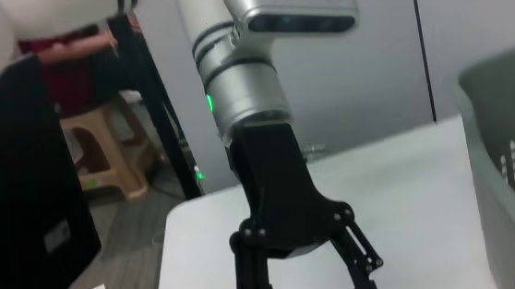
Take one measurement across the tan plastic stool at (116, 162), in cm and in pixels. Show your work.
True size: about 40.7 cm
Edge pixels: (93, 110), (132, 197)
Size in the image = sqrt((132 - 93)^2 + (197 - 110)^2) = 95 px
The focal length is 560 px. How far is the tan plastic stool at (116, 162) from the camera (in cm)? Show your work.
Depth = focal length * true size / size in the image = 560 * 40.7 / 95 = 239.9 cm
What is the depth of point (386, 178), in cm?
69.7
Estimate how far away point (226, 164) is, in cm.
86.5
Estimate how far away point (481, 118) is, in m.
0.45
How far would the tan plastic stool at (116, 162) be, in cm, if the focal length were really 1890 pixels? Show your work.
Depth = focal length * true size / size in the image = 1890 * 40.7 / 95 = 809.7 cm
